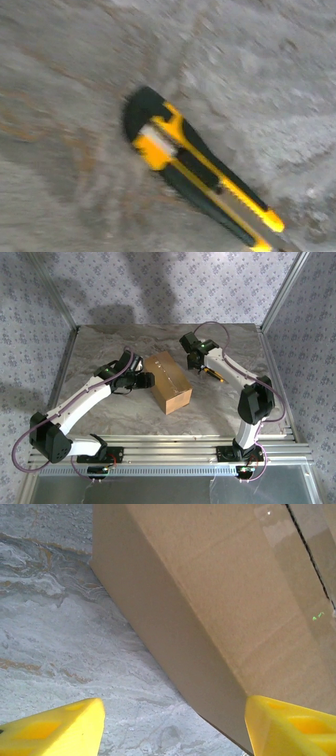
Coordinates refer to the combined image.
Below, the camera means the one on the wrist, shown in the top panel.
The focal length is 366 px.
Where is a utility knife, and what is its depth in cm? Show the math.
Location: (205, 176)
Edges: (194, 205), (230, 170)
Apparent size = sqrt((230 - 194)^2 + (205 - 170)^2) = 50 px
True size ≈ 3.4 cm
Depth = focal length * true size / apparent size = 366 * 3.4 / 50 = 24.9 cm
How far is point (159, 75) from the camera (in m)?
0.257
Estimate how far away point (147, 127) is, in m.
0.236
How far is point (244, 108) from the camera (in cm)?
27.0
